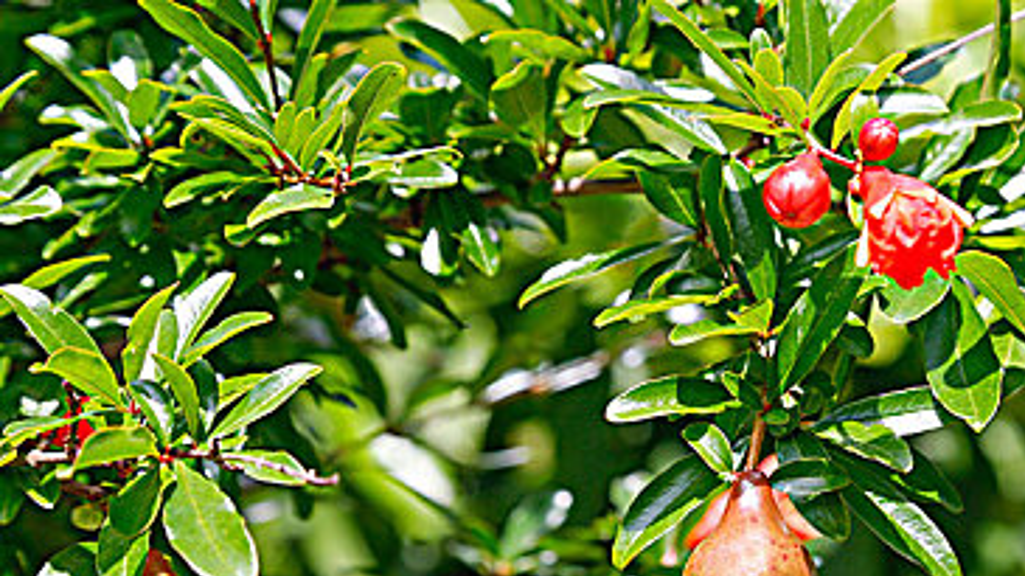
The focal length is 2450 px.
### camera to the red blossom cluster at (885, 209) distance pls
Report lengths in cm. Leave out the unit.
48.6

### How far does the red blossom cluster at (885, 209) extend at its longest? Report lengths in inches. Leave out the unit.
1.5

